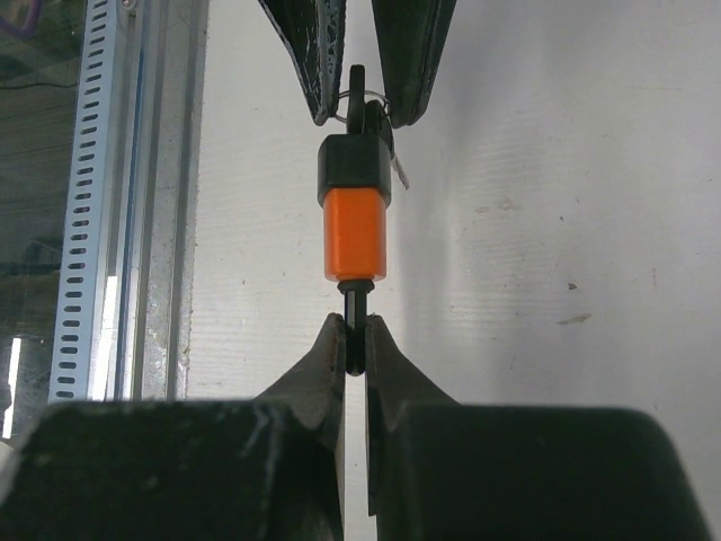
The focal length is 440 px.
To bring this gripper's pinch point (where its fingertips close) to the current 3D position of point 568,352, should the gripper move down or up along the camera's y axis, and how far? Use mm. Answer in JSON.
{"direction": "down", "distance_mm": 21}

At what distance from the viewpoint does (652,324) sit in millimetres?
206

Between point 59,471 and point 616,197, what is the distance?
0.800 ft

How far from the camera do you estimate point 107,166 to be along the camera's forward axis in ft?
1.100

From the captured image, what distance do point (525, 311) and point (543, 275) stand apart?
21 mm

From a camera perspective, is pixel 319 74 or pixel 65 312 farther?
pixel 65 312

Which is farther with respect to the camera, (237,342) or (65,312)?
(65,312)

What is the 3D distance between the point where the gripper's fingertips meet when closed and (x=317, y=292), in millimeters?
117

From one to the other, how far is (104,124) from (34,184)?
3.45 inches

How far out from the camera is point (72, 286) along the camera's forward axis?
13.08 inches

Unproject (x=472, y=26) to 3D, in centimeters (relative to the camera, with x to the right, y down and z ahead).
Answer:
(6.4, -14.3, 25.2)

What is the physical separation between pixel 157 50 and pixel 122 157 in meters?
0.087

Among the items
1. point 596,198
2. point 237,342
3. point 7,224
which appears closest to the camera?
point 596,198

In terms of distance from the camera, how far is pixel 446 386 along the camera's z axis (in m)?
0.233

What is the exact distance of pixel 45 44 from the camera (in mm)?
386

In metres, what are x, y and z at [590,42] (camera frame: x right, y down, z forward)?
(0.121, -0.122, 0.230)

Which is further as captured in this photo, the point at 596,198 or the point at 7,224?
the point at 7,224

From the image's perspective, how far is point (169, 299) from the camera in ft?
0.994

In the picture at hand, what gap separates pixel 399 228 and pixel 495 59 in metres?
0.109

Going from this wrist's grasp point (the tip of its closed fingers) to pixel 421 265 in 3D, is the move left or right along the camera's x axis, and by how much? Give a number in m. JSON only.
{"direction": "right", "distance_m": 0.035}

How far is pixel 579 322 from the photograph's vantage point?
0.708ft

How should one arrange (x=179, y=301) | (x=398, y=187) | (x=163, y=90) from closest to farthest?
(x=398, y=187) → (x=179, y=301) → (x=163, y=90)

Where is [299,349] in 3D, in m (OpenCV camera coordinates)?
(-0.038, 0.046, 0.263)

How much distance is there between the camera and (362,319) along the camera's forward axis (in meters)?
0.132

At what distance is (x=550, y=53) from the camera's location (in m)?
0.236

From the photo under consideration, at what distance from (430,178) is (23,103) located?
381mm

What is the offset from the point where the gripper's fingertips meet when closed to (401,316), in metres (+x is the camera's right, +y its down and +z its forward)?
(0.023, 0.006, 0.096)
